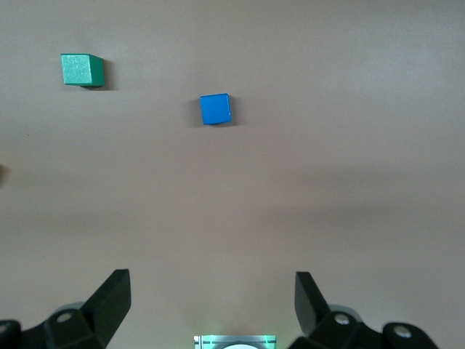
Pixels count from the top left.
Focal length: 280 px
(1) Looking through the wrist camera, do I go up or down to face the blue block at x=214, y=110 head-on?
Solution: Up.
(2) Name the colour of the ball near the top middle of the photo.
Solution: It is a block rather than a ball, and it is blue.
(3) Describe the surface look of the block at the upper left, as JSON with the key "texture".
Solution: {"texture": "speckled, slightly glittery"}
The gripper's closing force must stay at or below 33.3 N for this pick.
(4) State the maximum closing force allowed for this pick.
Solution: 33.3 N
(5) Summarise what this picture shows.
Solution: A teal-green block and a blue block sit on a plain pale surface, with two black gripper fingers reaching in from the bottom corners.
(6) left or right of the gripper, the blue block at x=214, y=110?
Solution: Left.
